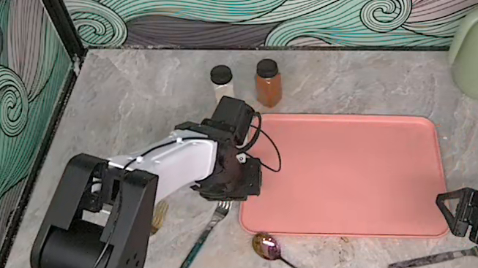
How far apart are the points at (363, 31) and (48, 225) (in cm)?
86.0
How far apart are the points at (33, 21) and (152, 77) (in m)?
0.26
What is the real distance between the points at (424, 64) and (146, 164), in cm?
79.4
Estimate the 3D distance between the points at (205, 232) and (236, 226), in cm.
5.6
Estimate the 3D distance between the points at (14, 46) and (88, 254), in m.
0.68
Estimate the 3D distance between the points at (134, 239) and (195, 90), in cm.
66.7
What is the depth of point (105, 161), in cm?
55.5
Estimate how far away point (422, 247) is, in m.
0.93
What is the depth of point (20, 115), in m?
1.04
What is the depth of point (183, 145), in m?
0.66
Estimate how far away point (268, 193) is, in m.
1.01
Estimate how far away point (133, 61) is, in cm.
121.9
